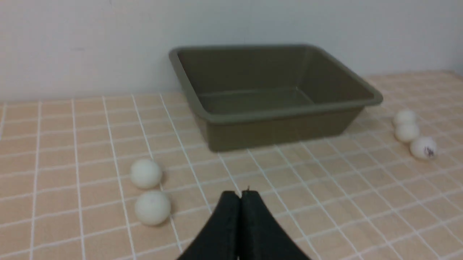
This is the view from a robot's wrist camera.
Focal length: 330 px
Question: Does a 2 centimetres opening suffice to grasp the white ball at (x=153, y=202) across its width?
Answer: nope

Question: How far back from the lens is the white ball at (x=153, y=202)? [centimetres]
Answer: The white ball at (x=153, y=202) appears at a camera distance of 35.4 centimetres.

